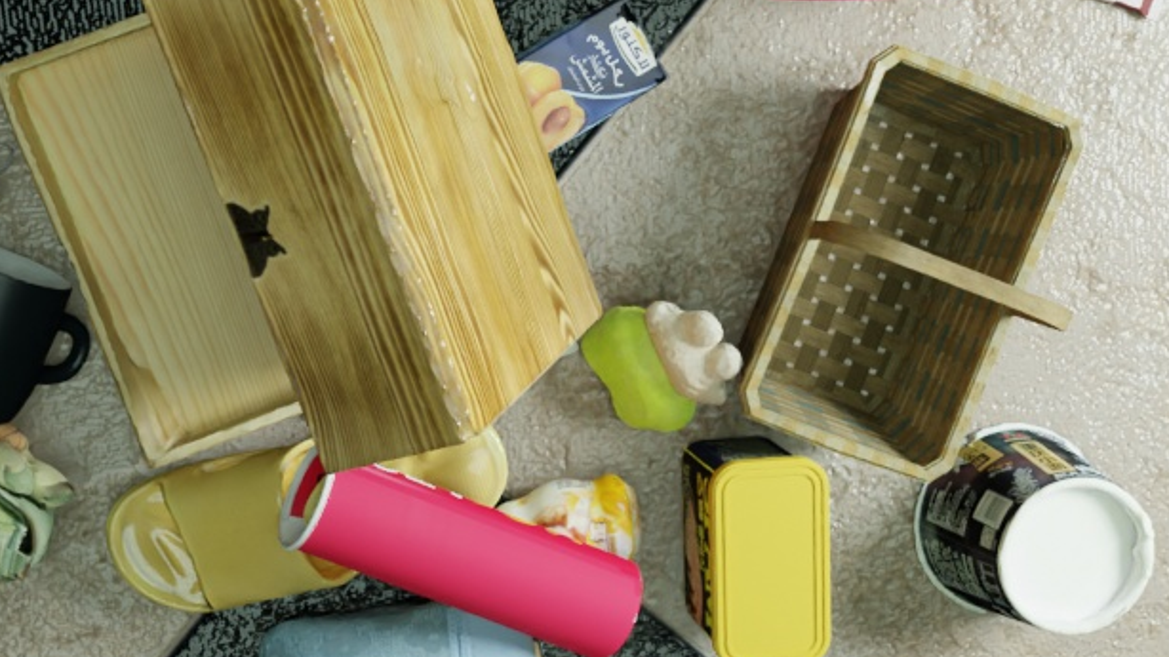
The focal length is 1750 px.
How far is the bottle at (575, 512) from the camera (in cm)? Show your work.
Edge pixels: (496, 507), (635, 553)
Actual span across the line of sight ≈ 9.7 cm
Span in pixels = √((635 - 496)² + (553 - 507)²) = 146 px
Depth = focal length × actual span / span in pixels = 1750 × 9.7 / 146 = 116.3 cm
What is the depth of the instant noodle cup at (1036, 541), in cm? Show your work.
Edge pixels: (916, 529), (1153, 529)
Actual span across the line of sight ≈ 15.8 cm
Span in pixels = 1153 - 916 = 237 px
Depth = focal length × actual span / span in pixels = 1750 × 15.8 / 237 = 116.7 cm
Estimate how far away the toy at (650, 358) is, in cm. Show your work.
Edge pixels: (582, 357), (742, 357)
Actual span across the line of sight ≈ 10.3 cm
Span in pixels = 742 - 582 = 160 px
Depth = focal length × actual span / span in pixels = 1750 × 10.3 / 160 = 112.7 cm
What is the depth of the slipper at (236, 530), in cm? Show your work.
Edge pixels: (109, 553), (508, 475)
Actual span across the line of sight ≈ 25.9 cm
Span in pixels = √((508 - 109)² + (553 - 475)²) = 407 px
Depth = focal length × actual span / span in pixels = 1750 × 25.9 / 407 = 111.4 cm
